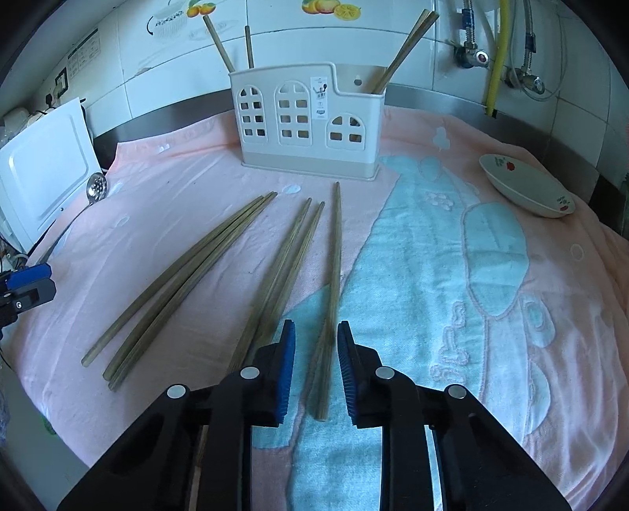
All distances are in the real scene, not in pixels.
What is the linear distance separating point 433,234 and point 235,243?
6.98 inches

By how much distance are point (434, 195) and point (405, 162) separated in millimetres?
101

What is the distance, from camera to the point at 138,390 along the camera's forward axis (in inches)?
4.34

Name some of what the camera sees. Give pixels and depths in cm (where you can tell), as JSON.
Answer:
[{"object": "yellow hose", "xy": [501, 55]}, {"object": "small white dish", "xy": [526, 184]}, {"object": "white house-shaped utensil holder", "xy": [310, 125], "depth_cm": 24.3}]

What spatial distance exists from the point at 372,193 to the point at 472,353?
191mm

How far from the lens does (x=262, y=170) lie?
0.306 metres

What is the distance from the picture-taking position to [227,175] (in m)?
0.300

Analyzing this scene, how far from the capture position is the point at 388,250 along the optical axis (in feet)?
0.622

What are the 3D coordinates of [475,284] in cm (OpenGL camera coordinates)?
(12.7, -1.3, -16.0)

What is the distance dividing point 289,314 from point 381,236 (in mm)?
105

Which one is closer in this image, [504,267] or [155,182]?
[504,267]

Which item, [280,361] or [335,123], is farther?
[335,123]

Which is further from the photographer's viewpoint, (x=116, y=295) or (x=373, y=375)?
(x=116, y=295)

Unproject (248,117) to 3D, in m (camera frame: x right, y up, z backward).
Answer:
(-0.085, 0.194, -0.262)

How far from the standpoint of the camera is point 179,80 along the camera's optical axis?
32.6 cm

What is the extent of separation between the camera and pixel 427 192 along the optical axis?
257 millimetres

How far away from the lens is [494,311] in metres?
0.141

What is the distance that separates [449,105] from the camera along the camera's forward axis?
0.997 feet
